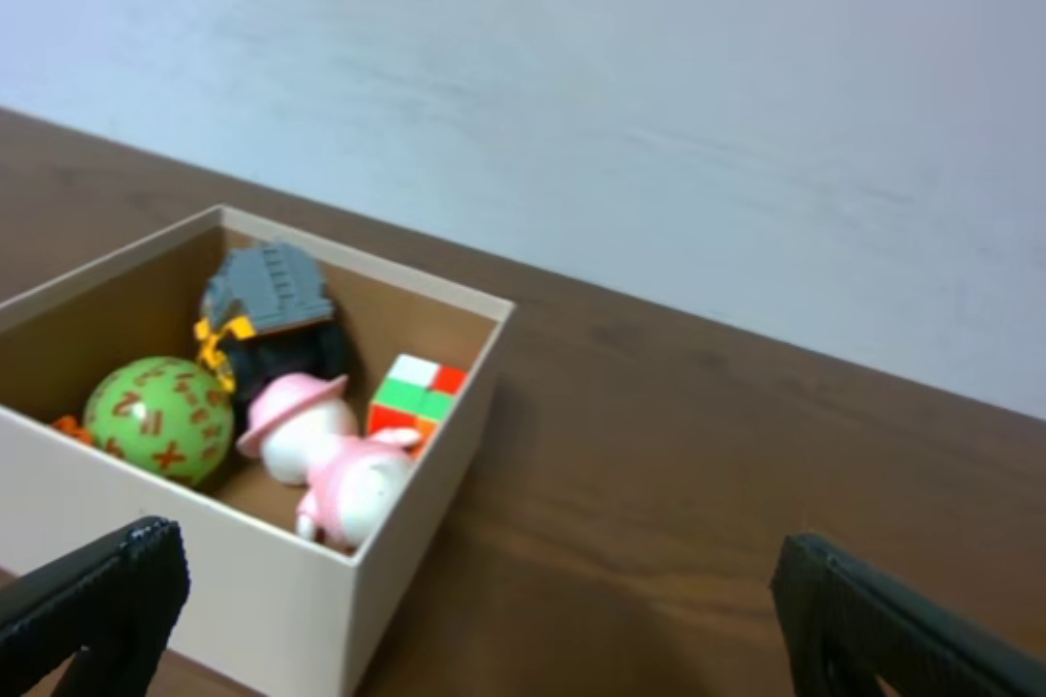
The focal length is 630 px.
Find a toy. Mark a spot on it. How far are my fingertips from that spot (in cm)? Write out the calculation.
Where the fingertips would meet: at (473, 576), depth ≈ 9.5 cm
Toy: at (268, 330), depth ≈ 29.7 cm
Ahead = object depth - fingertip depth = 29.7 - 9.5 = 20.2 cm
Right of the fingertips ≈ -9.7 cm
Down from the fingertips ≈ -4.2 cm
Distance = √(ahead² + right² + down²) = √(20.2² + (-9.7)² + (-4.2)²) = 22.8 cm
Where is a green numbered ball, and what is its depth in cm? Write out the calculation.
Location: (159, 419)
Edge pixels: (104, 384), (229, 446)
Span in pixels = √((229 - 104)² + (446 - 384)²) = 140 px
True span ≈ 5.9 cm
Depth = focal length · true span / span in pixels = 630 · 5.9 / 140 = 26.6 cm
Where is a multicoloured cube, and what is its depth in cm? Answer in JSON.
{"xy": [423, 386], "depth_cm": 33.3}
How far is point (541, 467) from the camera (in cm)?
38.1
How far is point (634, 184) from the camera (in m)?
0.537
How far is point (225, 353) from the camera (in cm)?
29.7
